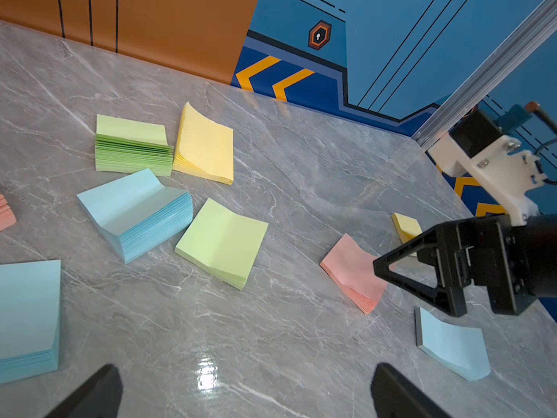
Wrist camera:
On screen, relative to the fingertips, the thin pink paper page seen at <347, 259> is higher.
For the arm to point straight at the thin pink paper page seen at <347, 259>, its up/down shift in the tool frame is 10.3 cm down.
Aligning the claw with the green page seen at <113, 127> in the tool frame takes 15.5 cm to the left and 4.8 cm up.
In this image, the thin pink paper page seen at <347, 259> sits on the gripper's right.
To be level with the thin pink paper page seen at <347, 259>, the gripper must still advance 22.9 cm.
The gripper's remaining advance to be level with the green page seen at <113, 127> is 26.0 cm.
